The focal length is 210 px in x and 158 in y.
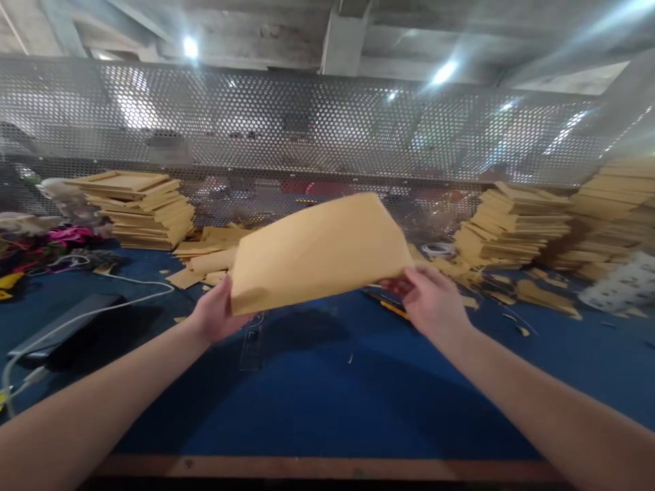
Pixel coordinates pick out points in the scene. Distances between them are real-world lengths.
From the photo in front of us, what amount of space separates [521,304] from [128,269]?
0.900 meters

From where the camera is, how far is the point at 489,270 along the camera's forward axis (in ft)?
2.123

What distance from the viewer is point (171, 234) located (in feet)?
1.608

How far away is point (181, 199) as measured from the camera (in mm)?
502

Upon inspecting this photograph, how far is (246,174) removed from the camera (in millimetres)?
535

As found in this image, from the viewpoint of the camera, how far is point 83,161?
0.462 meters

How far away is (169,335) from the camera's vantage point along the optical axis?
0.768 ft

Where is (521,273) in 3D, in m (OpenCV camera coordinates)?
(0.537, 0.103, 0.672)

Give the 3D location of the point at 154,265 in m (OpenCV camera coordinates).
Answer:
(-0.423, 0.064, 0.468)

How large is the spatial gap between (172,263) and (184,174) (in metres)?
0.304

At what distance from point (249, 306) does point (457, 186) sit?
0.640 m

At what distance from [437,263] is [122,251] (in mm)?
858

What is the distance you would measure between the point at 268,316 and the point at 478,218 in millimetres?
677

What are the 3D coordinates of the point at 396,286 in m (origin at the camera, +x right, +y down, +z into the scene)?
(0.100, 0.081, 0.335)

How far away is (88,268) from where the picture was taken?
41.1 cm

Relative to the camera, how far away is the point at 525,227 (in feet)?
1.859

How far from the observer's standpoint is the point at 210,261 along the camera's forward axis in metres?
0.465
